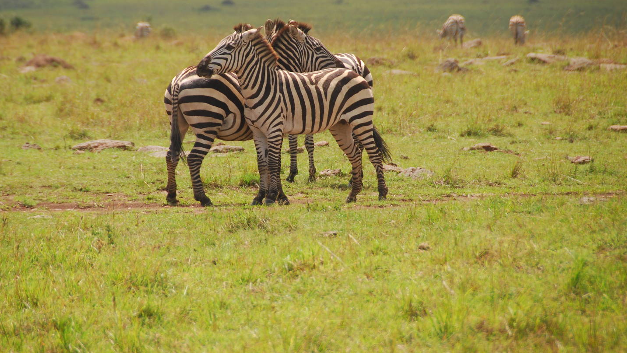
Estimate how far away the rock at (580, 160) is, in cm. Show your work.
Edge pixels: (569, 159), (593, 159)
Physical size ≈ 27.3 cm
Size in pixels = 593 - 569 = 24 px
Focal length ≈ 5780 px
Distance = focal length × physical size / size in pixels = 5780 × 27.3 / 24 = 6574.8 cm
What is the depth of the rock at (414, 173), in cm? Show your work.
Edge pixels: (400, 172), (432, 173)
Physical size ≈ 35.2 cm
Size in pixels = √((432 - 400)² + (173 - 172)²) = 32 px
Distance = focal length × physical size / size in pixels = 5780 × 35.2 / 32 = 6358.0 cm
